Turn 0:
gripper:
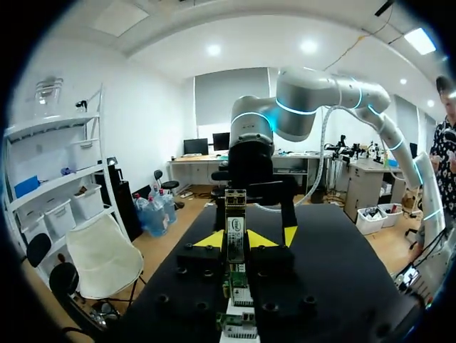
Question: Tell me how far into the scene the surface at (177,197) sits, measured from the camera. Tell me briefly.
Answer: Roughly 2.86 m from the viewpoint.

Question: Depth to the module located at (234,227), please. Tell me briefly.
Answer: 0.11 m or so.

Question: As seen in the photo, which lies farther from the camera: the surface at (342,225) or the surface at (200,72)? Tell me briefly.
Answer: The surface at (200,72) is farther.

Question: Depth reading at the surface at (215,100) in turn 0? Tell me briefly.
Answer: It's 2.96 m away.

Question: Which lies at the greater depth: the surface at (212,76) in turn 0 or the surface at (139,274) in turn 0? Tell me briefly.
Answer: The surface at (212,76) in turn 0 is further away.

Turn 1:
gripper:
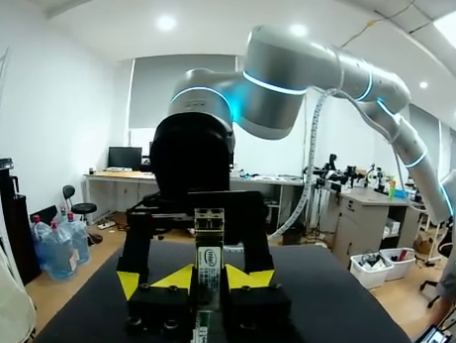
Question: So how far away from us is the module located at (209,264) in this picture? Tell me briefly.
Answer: Approximately 0.10 m.

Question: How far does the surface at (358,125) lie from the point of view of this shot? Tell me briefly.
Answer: Depth: 2.84 m.

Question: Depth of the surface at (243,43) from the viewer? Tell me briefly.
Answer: 2.50 m, roughly.

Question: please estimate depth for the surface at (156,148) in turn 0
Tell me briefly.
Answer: I'd say 2.42 m.

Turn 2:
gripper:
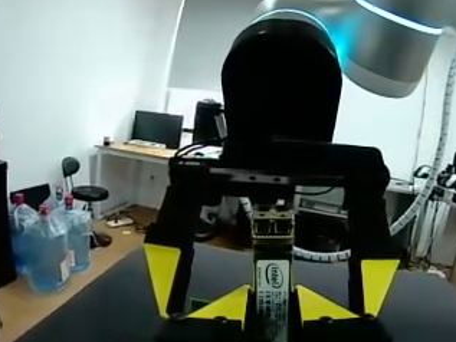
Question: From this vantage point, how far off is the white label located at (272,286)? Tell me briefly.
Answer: Around 0.10 m.

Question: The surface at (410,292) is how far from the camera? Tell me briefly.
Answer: Somewhere near 0.49 m.

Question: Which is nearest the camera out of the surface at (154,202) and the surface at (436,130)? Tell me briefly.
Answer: That would be the surface at (436,130).

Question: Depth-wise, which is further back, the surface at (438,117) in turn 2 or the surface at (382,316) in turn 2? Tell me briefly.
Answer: The surface at (438,117) in turn 2.

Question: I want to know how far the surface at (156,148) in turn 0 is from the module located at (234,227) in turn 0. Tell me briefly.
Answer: The distance is about 2.76 m.

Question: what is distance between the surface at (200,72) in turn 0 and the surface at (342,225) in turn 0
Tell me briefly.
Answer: It's about 3.45 m.

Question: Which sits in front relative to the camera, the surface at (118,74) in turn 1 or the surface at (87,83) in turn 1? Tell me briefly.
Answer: Closer: the surface at (87,83) in turn 1

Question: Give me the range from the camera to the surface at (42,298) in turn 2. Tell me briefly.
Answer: 1.40 m.

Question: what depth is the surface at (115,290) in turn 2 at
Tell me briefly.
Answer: The camera is 0.43 m from the surface at (115,290) in turn 2.

